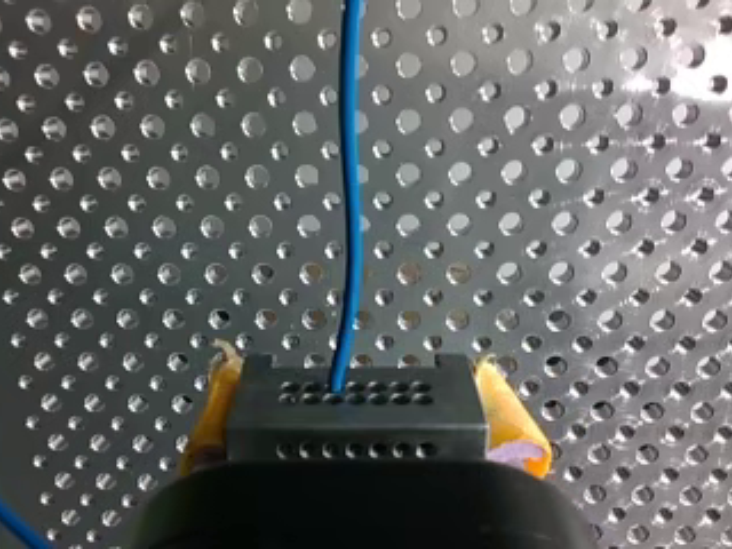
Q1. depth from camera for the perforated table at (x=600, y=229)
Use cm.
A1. about 27.1 cm

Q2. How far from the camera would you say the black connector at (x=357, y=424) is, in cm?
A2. about 10.6 cm

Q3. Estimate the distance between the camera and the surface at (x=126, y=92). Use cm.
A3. about 26.7 cm

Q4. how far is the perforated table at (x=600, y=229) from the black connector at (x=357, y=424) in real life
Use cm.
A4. about 19.4 cm

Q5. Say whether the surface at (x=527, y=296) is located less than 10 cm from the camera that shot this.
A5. nope

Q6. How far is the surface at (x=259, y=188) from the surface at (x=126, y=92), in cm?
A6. about 6.2 cm

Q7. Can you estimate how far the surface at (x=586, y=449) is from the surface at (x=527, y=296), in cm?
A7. about 7.3 cm

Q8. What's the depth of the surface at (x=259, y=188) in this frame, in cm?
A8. about 27.4 cm

